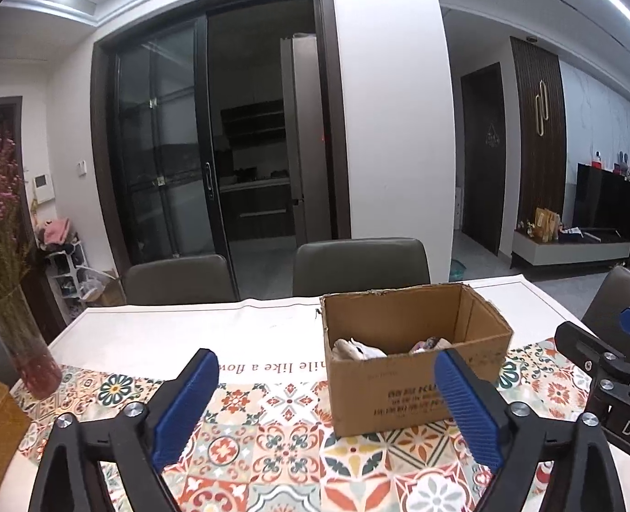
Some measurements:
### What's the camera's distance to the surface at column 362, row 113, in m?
Approx. 1.27 metres

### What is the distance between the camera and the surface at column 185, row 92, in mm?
Approx. 1314 millimetres

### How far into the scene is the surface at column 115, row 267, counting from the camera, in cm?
Approx. 159 centimetres

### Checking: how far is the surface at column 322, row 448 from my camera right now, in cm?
Approx. 32 centimetres

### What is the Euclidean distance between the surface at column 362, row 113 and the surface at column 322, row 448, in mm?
Approx. 1379 millimetres

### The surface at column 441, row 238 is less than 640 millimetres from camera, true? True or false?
False

